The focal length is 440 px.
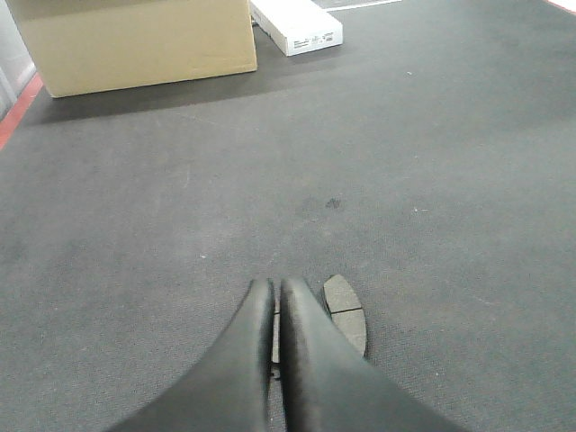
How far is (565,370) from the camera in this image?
38.5 cm

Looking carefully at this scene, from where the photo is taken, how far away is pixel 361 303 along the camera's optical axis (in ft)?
1.522

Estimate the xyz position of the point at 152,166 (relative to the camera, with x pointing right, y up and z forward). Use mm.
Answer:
(-201, 47, 715)

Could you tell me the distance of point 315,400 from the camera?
6.7 centimetres

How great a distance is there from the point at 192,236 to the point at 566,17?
0.998 m

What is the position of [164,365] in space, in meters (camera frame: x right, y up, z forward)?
(-0.110, -0.165, 0.434)

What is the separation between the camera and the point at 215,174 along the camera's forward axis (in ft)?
2.234

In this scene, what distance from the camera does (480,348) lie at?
0.410 meters

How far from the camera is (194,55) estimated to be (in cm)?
92.9

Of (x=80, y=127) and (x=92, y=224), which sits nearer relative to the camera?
(x=92, y=224)

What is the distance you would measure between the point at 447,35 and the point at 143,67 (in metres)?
0.674

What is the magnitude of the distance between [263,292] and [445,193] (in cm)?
52.4

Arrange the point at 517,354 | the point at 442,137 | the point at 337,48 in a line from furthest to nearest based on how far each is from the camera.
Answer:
the point at 337,48, the point at 442,137, the point at 517,354

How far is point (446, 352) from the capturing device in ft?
1.351

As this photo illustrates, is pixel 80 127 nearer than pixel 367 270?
No

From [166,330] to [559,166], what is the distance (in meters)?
0.545

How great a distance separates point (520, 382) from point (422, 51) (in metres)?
0.746

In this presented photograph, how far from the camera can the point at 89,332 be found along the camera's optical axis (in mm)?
473

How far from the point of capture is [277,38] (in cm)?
105.3

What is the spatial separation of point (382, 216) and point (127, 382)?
34.3 cm

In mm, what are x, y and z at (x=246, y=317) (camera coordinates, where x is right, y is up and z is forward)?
(-7, -27, 99)

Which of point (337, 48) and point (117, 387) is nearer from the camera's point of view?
point (117, 387)

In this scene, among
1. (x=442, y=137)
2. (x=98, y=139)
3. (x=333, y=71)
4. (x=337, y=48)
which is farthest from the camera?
(x=337, y=48)
